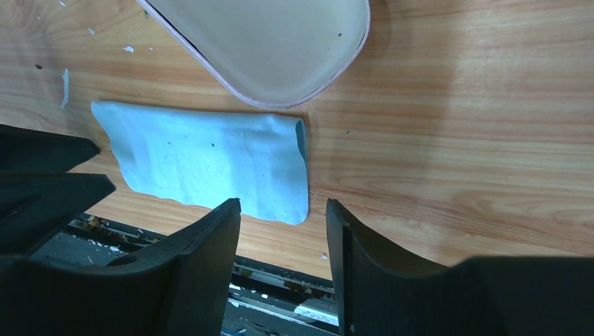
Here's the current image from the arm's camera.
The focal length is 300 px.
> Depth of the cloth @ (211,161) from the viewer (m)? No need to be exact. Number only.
0.18
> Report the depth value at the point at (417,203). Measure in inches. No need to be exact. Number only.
6
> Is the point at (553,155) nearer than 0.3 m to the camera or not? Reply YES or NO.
YES.
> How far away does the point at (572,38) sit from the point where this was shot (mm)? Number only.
100
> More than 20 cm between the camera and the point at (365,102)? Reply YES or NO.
NO.
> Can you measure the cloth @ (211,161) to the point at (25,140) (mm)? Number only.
114
